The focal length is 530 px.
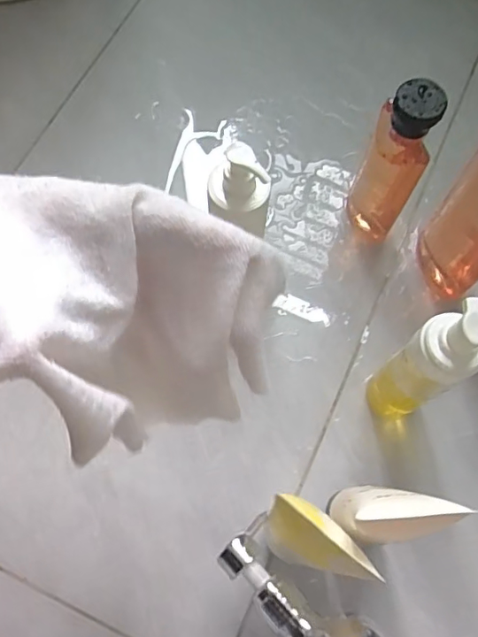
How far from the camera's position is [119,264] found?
22.7 centimetres

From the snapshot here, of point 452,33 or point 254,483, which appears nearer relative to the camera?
point 254,483

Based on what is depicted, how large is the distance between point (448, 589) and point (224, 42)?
61.7 centimetres

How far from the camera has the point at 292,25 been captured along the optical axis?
636 millimetres

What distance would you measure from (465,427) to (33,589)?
397 mm

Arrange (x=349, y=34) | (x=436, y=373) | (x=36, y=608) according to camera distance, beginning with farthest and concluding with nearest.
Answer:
(x=349, y=34) → (x=36, y=608) → (x=436, y=373)

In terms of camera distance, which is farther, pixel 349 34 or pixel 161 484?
pixel 349 34

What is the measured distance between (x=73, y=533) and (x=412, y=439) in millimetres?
306

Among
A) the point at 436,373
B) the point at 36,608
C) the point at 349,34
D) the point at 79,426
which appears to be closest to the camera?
the point at 79,426

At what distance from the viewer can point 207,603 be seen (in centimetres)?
42.9

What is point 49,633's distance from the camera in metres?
0.42

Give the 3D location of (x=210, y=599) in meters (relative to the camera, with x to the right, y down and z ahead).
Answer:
(-0.023, 0.229, 0.429)

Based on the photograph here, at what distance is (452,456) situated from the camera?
47.0 cm

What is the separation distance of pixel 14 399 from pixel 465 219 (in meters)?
0.44

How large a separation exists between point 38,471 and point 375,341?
33.2 cm

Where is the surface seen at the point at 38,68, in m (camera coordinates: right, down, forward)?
(-0.233, -0.291, 0.628)

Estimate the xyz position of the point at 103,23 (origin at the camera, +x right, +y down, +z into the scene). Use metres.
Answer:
(-0.157, -0.341, 0.623)

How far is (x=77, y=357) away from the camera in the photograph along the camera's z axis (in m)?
0.21

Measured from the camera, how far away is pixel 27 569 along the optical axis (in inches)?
17.25

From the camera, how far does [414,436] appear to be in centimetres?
47.2

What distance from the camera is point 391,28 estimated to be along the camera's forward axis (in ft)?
2.02

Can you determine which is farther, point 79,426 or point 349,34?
point 349,34

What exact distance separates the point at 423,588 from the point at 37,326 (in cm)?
39.9
